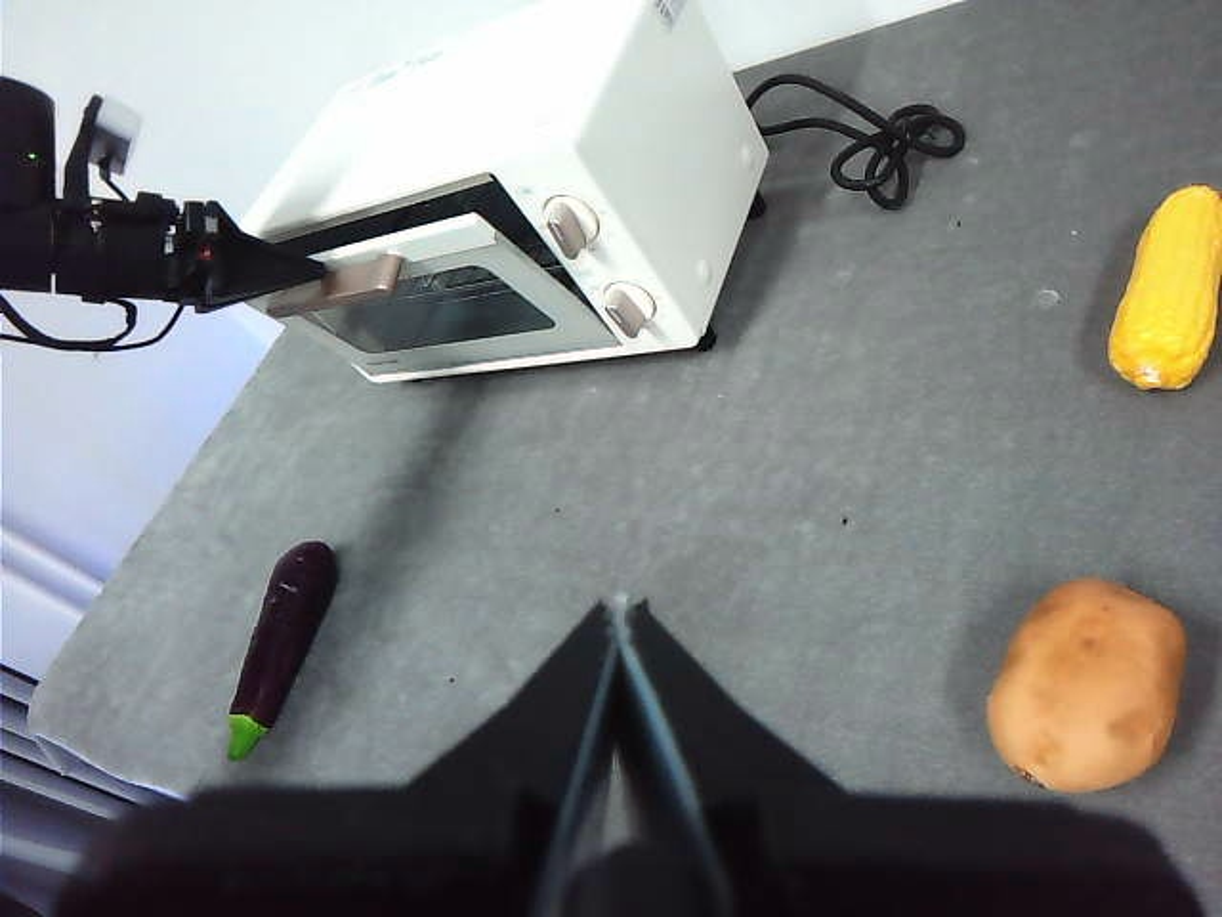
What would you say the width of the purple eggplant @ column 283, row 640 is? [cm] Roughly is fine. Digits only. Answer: 4
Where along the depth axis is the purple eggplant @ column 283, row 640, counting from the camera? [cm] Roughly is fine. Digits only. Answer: 65
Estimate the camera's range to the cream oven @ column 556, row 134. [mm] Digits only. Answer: 493
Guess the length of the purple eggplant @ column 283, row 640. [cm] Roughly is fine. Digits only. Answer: 17
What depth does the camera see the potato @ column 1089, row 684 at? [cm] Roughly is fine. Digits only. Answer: 33
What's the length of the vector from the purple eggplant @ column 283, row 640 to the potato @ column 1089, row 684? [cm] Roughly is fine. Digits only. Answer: 54
